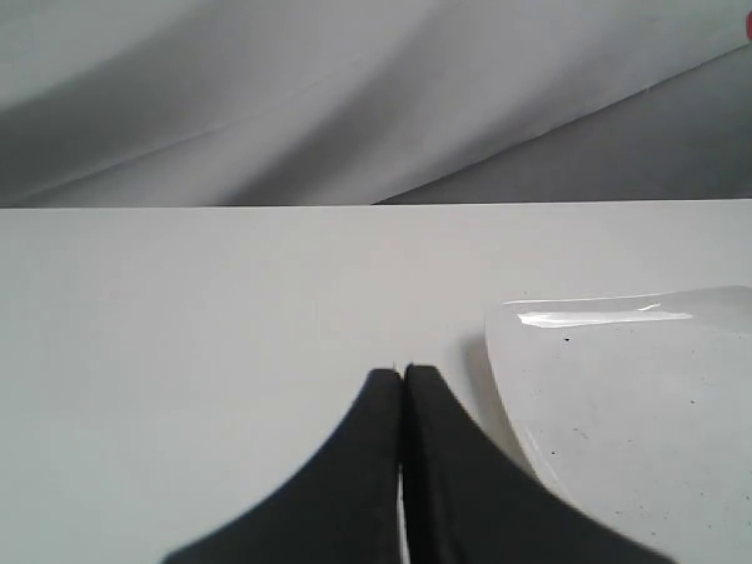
(1) Tell me the gap between the fingertips and the plate at pixel (652, 405). [cm] A rough figure will do. Reply in plain English.
Solution: About 31 cm straight-line.
